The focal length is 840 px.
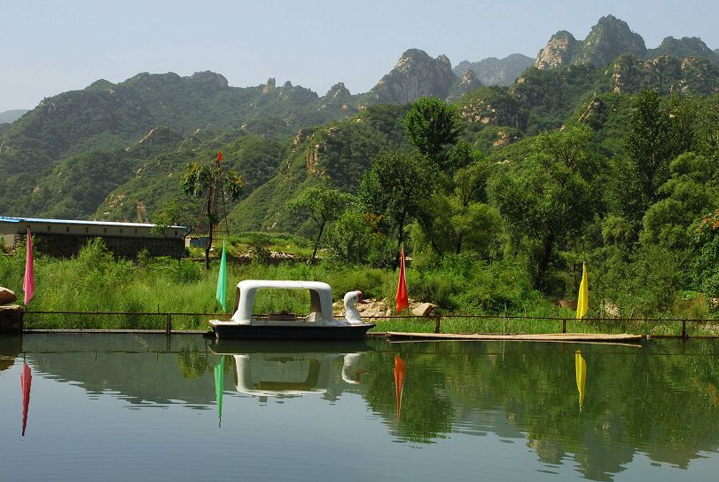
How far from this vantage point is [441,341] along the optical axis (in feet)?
85.5

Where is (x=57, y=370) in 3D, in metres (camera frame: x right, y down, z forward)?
(-6.64, 2.85, 18.59)

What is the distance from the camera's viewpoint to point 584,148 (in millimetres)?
56443

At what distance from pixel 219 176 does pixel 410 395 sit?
1557 inches

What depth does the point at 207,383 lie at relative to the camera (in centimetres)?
1727

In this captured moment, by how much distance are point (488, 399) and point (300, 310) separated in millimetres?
15132

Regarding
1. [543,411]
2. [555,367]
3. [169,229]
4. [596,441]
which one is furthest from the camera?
[169,229]

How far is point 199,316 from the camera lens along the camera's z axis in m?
28.3

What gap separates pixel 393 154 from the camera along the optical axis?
46.6m

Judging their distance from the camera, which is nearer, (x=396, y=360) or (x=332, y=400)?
(x=332, y=400)

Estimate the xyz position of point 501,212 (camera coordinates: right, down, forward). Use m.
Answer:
(7.92, -1.58, 46.67)

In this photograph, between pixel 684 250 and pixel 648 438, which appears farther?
pixel 684 250

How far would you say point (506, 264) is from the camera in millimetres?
40560

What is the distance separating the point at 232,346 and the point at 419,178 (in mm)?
23115

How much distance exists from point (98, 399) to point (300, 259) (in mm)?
45641

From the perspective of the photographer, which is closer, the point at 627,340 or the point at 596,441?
the point at 596,441

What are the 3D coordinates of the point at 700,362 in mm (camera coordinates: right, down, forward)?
(8974, 3193, 21789)

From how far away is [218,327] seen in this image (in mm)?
24903

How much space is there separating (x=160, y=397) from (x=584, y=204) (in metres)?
36.8

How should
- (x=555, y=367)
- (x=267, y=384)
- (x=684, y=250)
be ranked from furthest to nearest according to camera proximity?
(x=684, y=250) → (x=555, y=367) → (x=267, y=384)

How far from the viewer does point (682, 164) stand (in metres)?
51.0

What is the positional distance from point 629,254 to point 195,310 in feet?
90.2

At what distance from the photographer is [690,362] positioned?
71.5 feet
